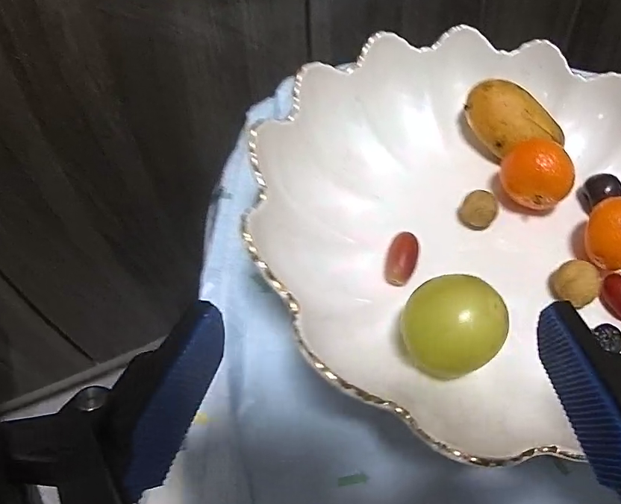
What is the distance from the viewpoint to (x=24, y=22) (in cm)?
26.3

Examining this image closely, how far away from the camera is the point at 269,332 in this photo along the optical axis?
0.788ft

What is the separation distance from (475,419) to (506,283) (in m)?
0.09

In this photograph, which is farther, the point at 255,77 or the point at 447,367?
the point at 255,77

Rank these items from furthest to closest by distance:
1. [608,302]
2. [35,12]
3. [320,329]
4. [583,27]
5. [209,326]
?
[583,27] > [35,12] > [608,302] > [320,329] > [209,326]

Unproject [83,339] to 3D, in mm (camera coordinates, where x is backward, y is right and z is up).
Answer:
(-578, -317, -130)

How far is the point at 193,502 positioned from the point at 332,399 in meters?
0.09

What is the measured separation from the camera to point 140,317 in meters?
0.60

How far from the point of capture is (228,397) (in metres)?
0.22

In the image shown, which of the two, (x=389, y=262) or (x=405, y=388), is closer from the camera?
(x=405, y=388)

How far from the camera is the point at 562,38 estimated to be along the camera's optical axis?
1.837ft

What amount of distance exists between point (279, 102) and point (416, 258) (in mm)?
172

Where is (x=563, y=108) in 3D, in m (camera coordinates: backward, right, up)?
(-0.281, 0.181, 0.100)

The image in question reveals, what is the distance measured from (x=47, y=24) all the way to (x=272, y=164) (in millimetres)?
224

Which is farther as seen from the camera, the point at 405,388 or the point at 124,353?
the point at 124,353

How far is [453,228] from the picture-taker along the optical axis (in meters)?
0.27

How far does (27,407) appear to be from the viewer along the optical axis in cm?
63.4

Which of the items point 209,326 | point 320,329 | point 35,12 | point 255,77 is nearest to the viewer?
point 209,326

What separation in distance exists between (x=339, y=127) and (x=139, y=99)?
7.91 inches

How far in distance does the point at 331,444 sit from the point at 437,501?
57 millimetres

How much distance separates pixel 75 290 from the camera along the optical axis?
504 millimetres

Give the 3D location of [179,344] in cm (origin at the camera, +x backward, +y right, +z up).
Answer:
(-9.6, -2.9, -2.0)

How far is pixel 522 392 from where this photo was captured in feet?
0.67
